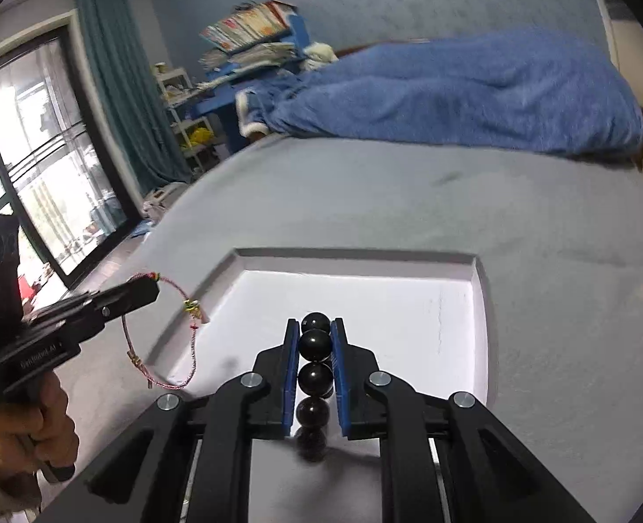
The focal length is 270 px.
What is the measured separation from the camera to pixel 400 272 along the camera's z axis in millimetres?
259

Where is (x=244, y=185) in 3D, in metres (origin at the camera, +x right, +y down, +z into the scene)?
(-0.186, -0.185, 0.624)

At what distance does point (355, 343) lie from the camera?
0.23 metres

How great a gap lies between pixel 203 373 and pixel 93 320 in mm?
143

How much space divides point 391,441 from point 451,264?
214 millimetres

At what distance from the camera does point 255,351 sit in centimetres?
24.2

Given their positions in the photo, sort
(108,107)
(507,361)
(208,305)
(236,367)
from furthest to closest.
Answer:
(108,107) → (208,305) → (236,367) → (507,361)

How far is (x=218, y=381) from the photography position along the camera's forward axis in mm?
220

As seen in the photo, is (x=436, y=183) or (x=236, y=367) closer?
(x=236, y=367)

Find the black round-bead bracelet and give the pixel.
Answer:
(314, 361)

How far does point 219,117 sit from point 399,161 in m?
1.50

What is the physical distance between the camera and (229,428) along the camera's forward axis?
56mm

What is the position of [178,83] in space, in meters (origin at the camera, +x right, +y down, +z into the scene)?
(-1.116, -1.415, 1.580)

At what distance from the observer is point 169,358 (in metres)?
0.24

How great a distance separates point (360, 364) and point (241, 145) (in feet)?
6.23

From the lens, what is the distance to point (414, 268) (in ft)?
0.82

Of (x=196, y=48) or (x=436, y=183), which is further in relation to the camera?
(x=196, y=48)

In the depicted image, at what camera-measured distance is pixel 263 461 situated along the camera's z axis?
0.16 m
